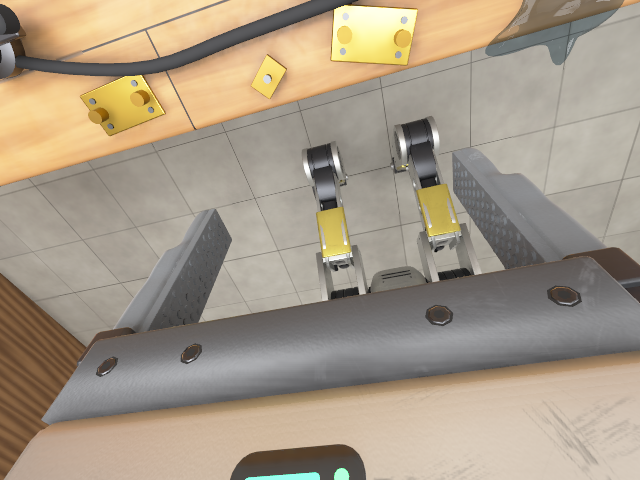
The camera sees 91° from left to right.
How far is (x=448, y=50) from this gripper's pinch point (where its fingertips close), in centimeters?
36.8

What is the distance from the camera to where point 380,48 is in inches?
15.64

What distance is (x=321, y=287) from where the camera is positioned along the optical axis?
712 millimetres

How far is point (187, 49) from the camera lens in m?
0.393

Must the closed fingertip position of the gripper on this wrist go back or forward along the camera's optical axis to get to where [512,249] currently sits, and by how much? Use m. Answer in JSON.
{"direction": "back", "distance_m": 0.058}

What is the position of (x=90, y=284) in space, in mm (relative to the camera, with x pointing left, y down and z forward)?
(1244, 241, 1721)

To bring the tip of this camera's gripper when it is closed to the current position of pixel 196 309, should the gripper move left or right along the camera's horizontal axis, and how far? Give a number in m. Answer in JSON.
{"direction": "left", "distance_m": 0.053}

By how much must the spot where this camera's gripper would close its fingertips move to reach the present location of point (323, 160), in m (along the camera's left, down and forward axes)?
(-0.003, -0.177, 0.633)

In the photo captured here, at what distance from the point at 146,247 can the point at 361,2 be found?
4.999 feet

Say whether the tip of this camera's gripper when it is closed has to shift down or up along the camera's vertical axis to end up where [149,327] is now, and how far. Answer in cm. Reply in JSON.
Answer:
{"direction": "down", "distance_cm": 4.6}

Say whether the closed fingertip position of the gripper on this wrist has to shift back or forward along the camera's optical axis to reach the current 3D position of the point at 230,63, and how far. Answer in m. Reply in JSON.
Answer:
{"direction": "forward", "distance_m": 0.263}

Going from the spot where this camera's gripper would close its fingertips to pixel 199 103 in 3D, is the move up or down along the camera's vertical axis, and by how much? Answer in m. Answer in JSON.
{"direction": "up", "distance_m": 0.172}

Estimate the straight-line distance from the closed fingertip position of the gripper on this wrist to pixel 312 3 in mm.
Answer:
326

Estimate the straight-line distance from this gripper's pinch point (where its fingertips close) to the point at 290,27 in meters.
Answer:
0.342

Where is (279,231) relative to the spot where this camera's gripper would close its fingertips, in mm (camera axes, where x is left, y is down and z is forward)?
(195, -21, 1337)

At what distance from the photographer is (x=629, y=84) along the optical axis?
3.589 feet

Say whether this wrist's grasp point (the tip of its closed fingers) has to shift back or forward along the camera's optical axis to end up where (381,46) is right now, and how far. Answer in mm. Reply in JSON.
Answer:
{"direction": "forward", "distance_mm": 244}

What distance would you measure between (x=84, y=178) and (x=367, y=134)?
1.195 m

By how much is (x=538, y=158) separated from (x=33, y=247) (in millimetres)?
2335

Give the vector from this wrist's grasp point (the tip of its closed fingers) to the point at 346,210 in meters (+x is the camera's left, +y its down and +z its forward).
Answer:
(-0.113, -0.112, 1.263)
